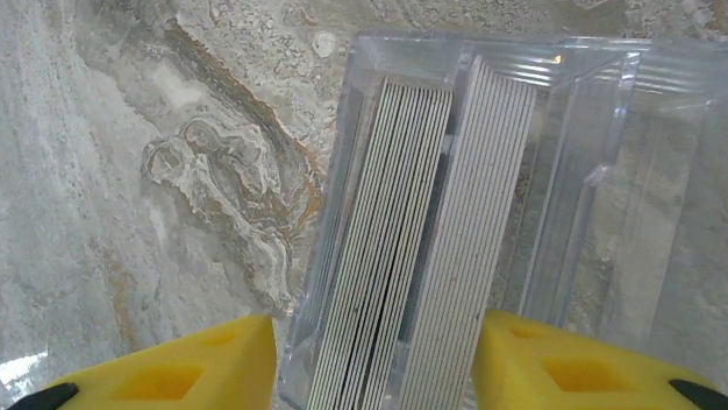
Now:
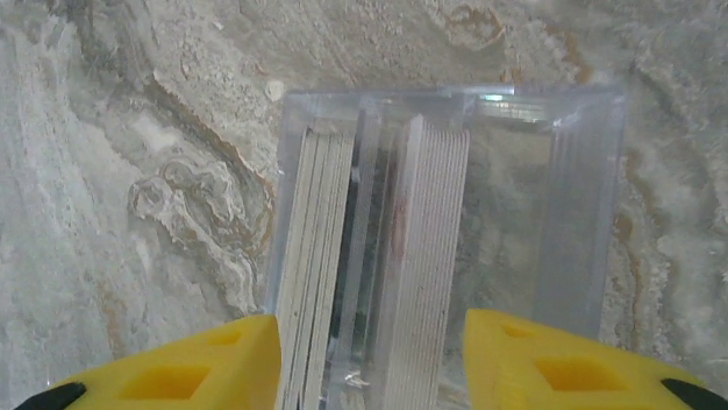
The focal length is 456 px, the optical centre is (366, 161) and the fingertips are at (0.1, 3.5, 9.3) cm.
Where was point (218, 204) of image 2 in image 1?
[248, 173]
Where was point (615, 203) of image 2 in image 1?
out of view
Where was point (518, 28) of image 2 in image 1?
out of view
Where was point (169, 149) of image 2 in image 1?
[192, 106]
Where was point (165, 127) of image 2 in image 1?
[189, 80]
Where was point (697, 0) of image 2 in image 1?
out of view
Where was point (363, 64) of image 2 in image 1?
[438, 19]
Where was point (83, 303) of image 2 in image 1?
[87, 272]
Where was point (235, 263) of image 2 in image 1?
[266, 243]
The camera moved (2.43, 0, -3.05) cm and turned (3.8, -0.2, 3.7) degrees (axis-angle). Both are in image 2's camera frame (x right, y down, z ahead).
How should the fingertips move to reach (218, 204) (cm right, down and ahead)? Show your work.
Match in image 1: (248, 173)
Lens distortion: small
Without the rotation = (248, 173) rotated by (-3.8, 0.2, -3.7) degrees = (251, 211)
Disparity in x = 251 − 218 = 33 px
Pixels from centre = 251 − 366 = -115 px
Depth = (focal length × move right − pixels from centre × move ahead) ÷ disparity = (456 × 2.43 − (-115) × (-3.05)) ÷ 33 = (1108.08 − 350.75) ÷ 33 = 757.33 ÷ 33 = 22.9 cm
Right of the camera = (x − centre x) × depth ÷ focal length = (218 − 366) × 22.9 ÷ 456 = -7.4 cm
Down from the camera = (y − centre y) × depth ÷ focal length = (204 − 161) × 22.9 ÷ 456 = 2.2 cm
Offset = (right, down, depth) − fingertips = (-7.4, 2.2, 22.9) − (0.1, 3.5, 9.3) = (-7.5, -1.3, 13.6) cm
Would closing now pinch that exact spot? no
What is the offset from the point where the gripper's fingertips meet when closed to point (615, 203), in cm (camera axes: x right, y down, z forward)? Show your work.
Match in image 1: out of view, so can't triangulate
Depth by eye ≈ 14.7 cm
Right of the camera = (x − centre x) × depth ÷ focal length = (615 − 366) × 14.7 ÷ 456 = 8.0 cm
Down from the camera = (y − centre y) × depth ÷ focal length = (203 − 161) × 14.7 ÷ 456 = 1.4 cm
Offset = (right, down, depth) − fingertips = (8.0, 1.4, 14.7) − (0.1, 3.5, 9.3) = (7.9, -2.1, 5.4) cm
Would closing now pinch that exact spot? no
